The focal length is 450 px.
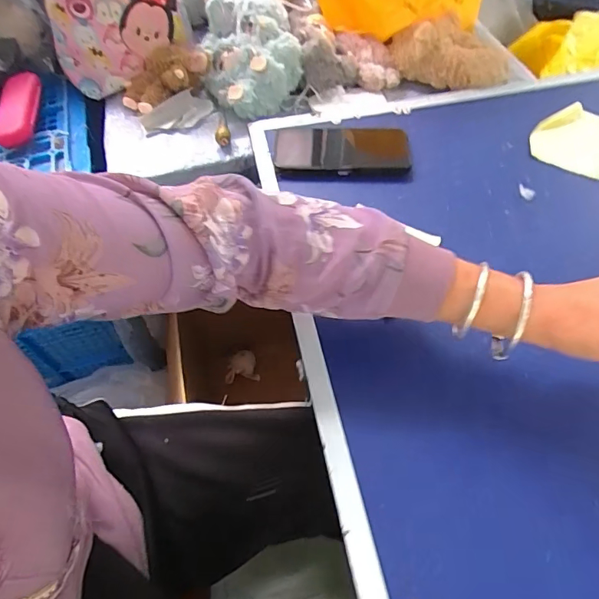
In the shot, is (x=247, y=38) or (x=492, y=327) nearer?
(x=492, y=327)

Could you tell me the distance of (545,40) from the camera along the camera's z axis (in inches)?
38.81

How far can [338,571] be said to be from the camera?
75.7cm

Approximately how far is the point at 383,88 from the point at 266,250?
0.462 m

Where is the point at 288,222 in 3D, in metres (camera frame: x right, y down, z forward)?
(-0.008, -0.058, 0.340)

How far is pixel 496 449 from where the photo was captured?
369 millimetres

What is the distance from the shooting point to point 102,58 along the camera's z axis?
614mm

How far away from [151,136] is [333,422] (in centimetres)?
46.6

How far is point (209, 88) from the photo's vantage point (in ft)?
2.142

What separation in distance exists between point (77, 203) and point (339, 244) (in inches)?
7.11

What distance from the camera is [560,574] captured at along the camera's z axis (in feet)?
1.042

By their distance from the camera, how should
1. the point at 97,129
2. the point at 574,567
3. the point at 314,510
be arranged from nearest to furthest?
the point at 574,567 < the point at 314,510 < the point at 97,129

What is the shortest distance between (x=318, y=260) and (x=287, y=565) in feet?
2.152

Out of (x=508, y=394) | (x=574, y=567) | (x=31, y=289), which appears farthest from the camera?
(x=508, y=394)

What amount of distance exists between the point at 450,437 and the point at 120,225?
0.304 meters

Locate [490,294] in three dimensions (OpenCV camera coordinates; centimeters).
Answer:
(14.4, -0.4, 33.8)

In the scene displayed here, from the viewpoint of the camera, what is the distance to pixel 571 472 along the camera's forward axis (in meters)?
0.356

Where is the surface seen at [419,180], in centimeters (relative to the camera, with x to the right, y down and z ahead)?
(14.3, -14.3, 54.0)

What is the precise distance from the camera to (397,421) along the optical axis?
385mm

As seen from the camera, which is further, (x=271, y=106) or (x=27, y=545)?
(x=271, y=106)

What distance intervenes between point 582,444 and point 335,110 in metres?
0.504

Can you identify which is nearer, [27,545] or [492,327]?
[27,545]

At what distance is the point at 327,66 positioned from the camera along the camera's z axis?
631mm
